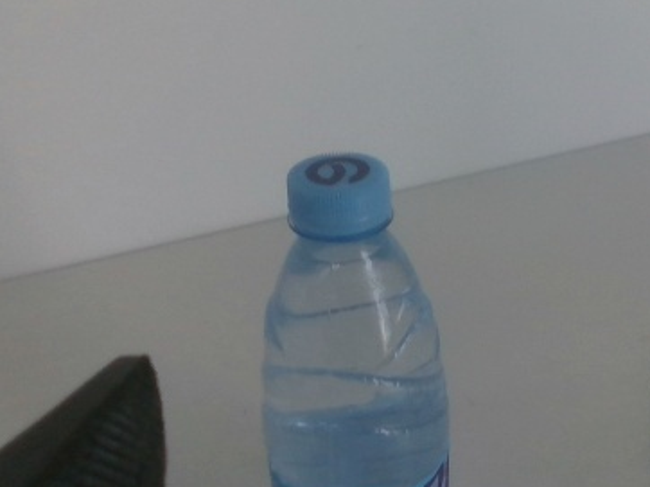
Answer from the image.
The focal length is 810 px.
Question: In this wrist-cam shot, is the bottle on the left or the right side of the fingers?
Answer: Left.

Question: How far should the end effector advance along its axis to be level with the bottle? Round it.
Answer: Around 5 inches.

